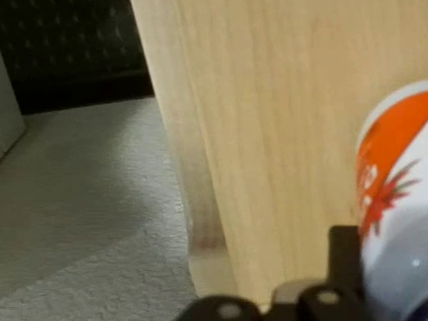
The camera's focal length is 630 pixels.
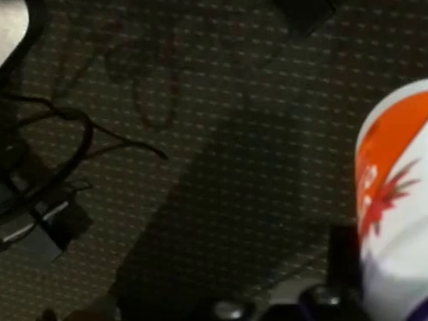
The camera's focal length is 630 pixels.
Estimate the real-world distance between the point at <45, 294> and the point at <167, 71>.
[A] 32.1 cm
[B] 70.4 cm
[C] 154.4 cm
B
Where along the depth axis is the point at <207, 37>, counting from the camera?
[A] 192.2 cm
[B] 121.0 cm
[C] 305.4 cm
B
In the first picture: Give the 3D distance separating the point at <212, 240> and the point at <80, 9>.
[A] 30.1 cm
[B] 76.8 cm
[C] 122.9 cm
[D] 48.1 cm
B
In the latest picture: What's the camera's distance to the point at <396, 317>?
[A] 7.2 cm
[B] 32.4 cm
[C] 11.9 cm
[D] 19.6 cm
C
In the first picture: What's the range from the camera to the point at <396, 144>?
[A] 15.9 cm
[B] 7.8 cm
A
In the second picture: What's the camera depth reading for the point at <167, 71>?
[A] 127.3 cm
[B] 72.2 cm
A
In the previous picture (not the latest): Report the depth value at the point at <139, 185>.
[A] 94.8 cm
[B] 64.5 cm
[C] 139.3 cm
B
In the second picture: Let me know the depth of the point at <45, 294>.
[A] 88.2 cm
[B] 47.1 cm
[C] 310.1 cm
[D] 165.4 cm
D
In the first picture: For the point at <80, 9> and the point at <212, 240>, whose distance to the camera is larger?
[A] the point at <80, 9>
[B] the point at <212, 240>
A
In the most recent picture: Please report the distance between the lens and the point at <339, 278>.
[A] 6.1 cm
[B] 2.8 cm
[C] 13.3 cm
C
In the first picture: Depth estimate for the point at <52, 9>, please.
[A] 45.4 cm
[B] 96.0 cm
B
